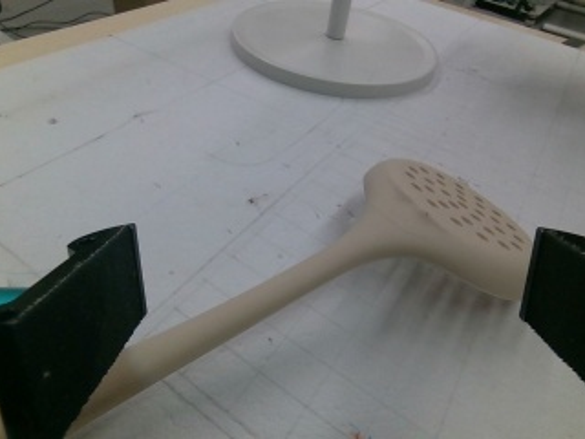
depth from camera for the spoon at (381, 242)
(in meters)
0.17 m.

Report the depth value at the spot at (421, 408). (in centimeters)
16 cm.

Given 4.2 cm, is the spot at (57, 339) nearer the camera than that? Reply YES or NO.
NO.

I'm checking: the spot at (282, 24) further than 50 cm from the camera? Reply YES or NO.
NO.

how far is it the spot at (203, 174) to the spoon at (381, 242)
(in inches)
5 in.

